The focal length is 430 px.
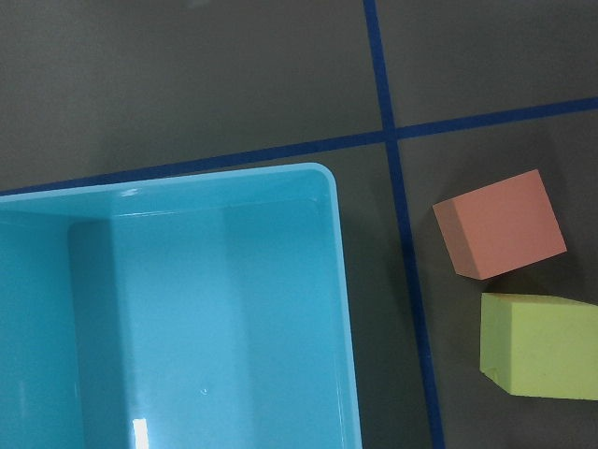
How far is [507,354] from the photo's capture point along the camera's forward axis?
1.006 ft

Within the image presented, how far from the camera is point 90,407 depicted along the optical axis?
0.37 m

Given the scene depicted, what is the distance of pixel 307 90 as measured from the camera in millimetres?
371

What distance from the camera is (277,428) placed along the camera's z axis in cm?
36.3

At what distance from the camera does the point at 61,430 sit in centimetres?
34.8

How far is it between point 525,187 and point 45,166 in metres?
0.39

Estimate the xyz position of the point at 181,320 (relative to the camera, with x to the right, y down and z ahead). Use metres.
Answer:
(-0.100, 0.080, 0.370)

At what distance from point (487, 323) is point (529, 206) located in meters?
0.10

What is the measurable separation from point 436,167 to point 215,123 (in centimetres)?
19.2

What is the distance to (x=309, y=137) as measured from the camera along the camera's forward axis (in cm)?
37.0

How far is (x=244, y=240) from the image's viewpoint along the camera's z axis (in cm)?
36.9

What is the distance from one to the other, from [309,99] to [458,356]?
249mm

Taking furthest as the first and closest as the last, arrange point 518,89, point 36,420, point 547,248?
point 518,89, point 36,420, point 547,248

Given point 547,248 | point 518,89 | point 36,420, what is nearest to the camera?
point 547,248

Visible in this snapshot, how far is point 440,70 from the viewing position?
1.199 feet

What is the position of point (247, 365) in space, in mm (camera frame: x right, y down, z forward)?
(-44, 117, 366)

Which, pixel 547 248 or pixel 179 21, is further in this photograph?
pixel 179 21

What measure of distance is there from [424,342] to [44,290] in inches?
12.26

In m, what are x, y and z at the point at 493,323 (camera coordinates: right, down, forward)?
(0.149, 0.074, 0.333)

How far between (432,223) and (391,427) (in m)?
0.17

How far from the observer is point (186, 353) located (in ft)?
1.21

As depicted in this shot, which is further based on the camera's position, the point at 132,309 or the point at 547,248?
the point at 132,309
